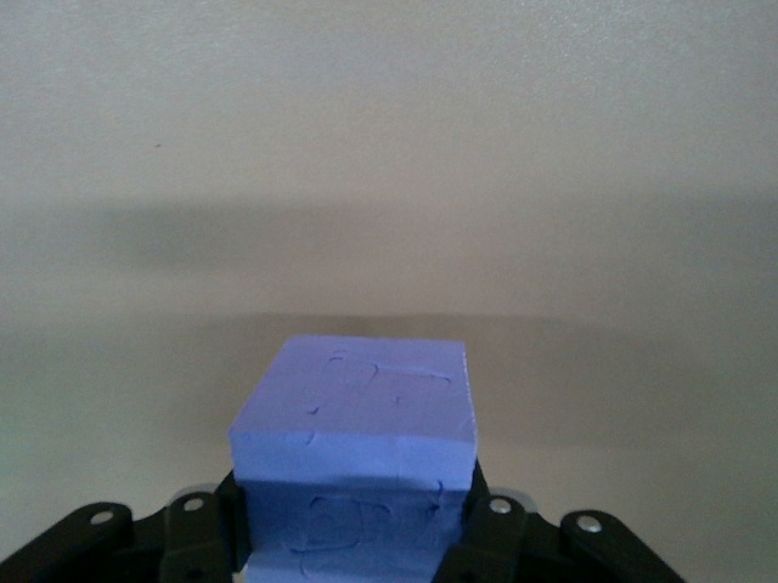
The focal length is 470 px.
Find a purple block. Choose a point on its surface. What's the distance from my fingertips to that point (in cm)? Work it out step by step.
Where the fingertips would meet: at (363, 474), depth ≈ 16.4 cm
Purple block: at (353, 437), depth ≈ 11.6 cm
Forward = object depth - fingertip depth = 11.6 - 16.4 = -4.8 cm
Right of the fingertips ≈ 0.1 cm
Down from the fingertips ≈ -2.7 cm
Distance = sqrt(forward^2 + right^2 + down^2) = sqrt((-4.8)^2 + 0.1^2 + (-2.7)^2) = 5.5 cm
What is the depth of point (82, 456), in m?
0.27
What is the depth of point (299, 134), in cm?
19.4
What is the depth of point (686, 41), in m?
0.17
